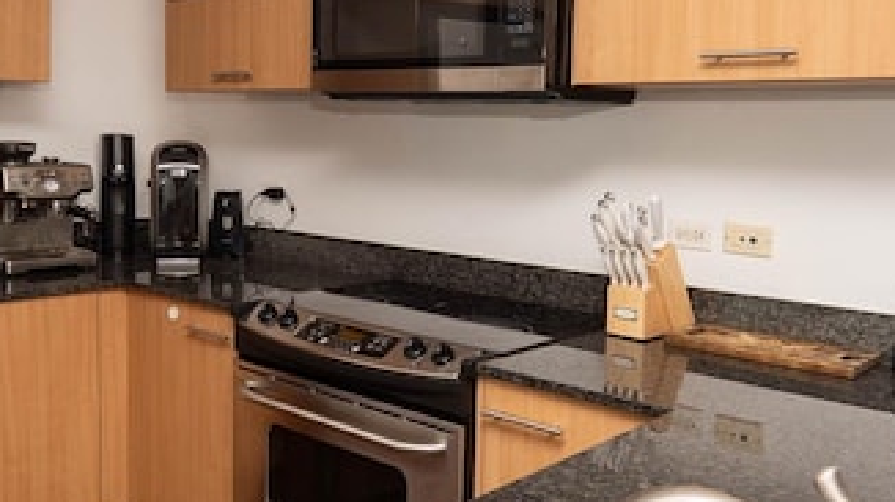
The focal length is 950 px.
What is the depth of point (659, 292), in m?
2.150
